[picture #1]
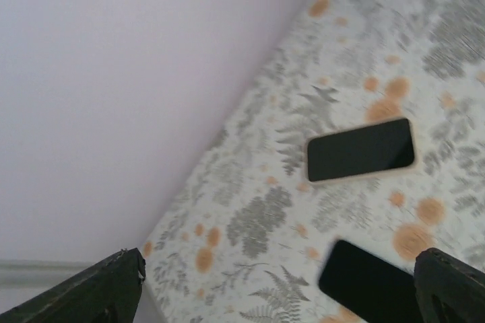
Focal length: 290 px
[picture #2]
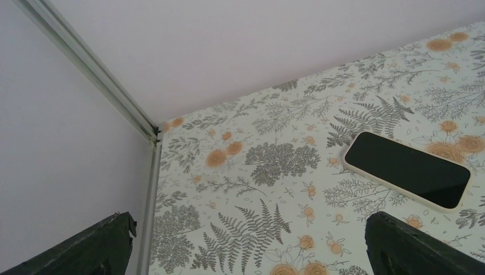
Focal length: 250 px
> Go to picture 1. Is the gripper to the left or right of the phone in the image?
Left
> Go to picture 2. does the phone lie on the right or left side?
Right
